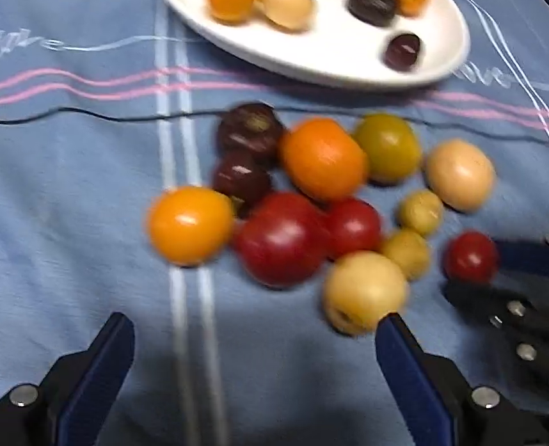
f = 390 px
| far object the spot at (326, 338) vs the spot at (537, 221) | the spot at (537, 221) |
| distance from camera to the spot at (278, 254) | 16.1 centimetres |
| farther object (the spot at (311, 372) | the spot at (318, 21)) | the spot at (318, 21) |
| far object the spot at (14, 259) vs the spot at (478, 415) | the spot at (14, 259) |
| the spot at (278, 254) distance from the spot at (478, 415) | 10.5 centimetres |
